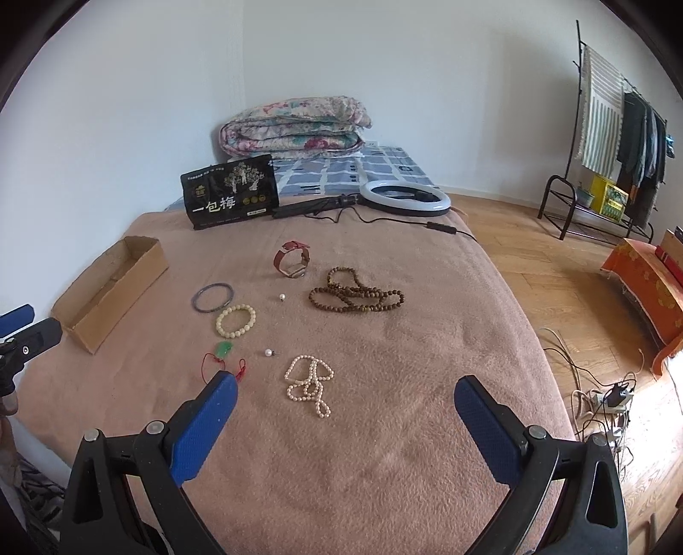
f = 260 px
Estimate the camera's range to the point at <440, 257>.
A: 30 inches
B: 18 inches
B
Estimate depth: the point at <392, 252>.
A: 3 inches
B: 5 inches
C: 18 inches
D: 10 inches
C
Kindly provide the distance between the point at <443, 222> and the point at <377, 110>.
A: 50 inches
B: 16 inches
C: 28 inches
A
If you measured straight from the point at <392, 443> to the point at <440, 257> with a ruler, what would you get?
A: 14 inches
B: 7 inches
A
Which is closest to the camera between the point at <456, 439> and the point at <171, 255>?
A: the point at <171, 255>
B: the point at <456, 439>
B
